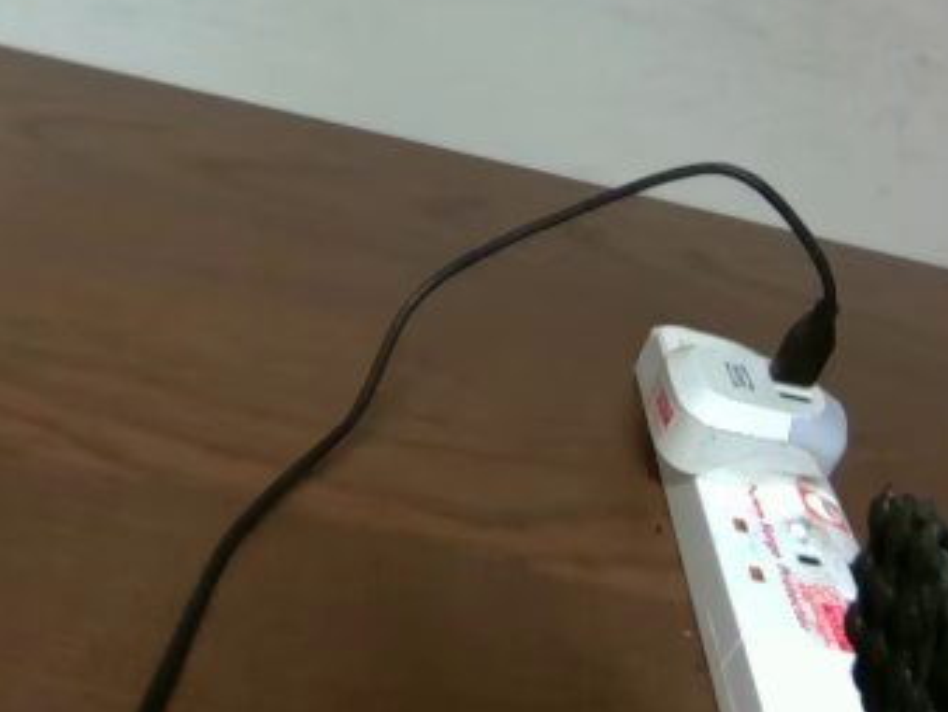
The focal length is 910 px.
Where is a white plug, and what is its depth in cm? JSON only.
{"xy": [750, 433], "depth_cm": 33.9}
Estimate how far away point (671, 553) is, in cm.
33.7
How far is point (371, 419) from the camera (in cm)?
37.2
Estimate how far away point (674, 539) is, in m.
0.343
